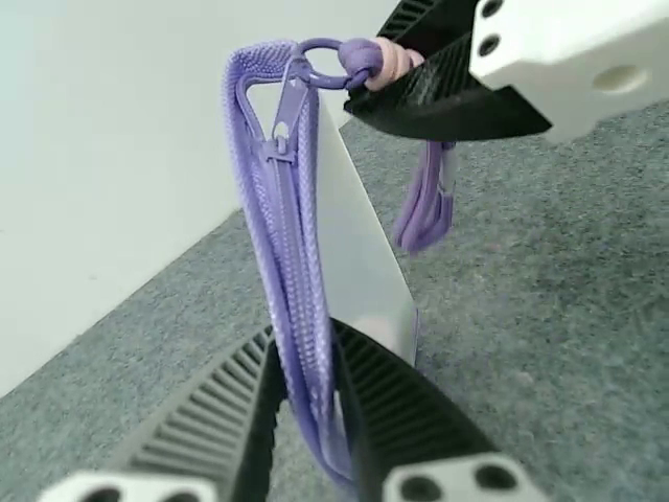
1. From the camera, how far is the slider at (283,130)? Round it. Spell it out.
Thirteen centimetres.
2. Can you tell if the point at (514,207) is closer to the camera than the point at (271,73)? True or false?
False.
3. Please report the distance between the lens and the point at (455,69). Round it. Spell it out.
Thirteen centimetres.
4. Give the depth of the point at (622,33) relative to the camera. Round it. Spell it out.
Nine centimetres.
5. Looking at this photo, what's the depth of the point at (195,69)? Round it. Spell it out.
Forty-nine centimetres.
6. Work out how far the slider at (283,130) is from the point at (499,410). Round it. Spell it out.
Twenty-two centimetres.
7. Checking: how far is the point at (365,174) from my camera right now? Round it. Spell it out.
Fifty-two centimetres.
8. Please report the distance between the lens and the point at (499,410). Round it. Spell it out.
Twenty-eight centimetres.
